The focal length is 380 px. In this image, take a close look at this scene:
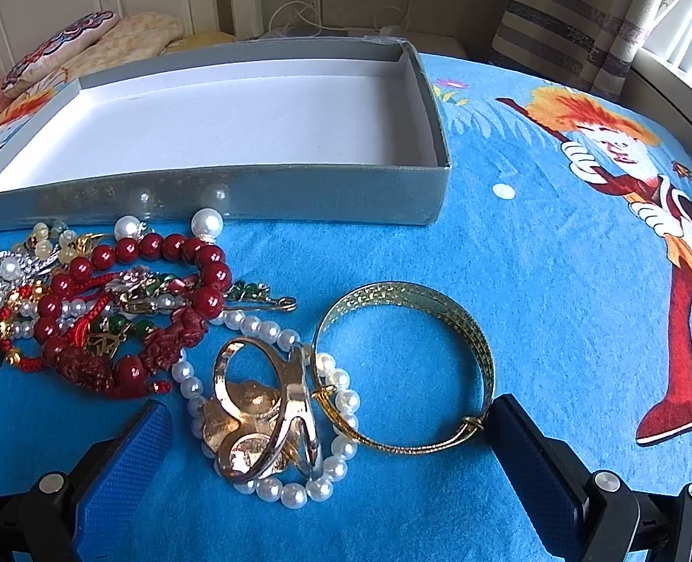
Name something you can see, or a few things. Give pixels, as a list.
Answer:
- pearl string [328, 445]
- gold bangle [407, 365]

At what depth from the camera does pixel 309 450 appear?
0.10 m

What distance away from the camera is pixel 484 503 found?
95 millimetres

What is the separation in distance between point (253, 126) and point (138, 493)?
202mm

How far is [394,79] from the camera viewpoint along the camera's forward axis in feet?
0.83

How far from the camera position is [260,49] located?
245mm

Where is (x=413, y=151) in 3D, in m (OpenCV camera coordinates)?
(0.037, -0.070, 0.194)

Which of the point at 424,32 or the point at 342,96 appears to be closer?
the point at 342,96

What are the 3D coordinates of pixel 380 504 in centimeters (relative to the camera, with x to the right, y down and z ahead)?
(1.1, 6.5, 9.6)

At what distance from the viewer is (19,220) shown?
15.7cm

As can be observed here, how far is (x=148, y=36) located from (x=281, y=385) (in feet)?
3.38

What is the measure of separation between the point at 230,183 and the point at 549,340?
141mm

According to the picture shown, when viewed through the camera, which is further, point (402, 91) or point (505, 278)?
point (402, 91)

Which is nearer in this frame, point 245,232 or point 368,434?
point 368,434

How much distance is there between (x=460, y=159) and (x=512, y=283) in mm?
87

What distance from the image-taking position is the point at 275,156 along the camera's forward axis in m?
0.19

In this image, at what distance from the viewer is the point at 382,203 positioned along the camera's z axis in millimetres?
152

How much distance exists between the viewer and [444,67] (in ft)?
0.95
